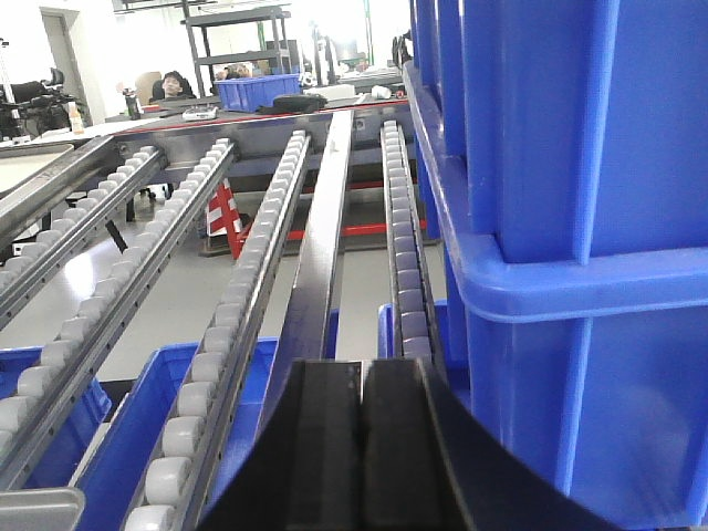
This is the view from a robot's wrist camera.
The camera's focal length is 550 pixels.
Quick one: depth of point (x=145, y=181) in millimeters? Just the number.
1026
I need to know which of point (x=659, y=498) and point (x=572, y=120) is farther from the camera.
point (x=659, y=498)
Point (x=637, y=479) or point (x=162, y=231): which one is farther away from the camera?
point (x=162, y=231)
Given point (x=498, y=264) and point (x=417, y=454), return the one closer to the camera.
point (x=417, y=454)
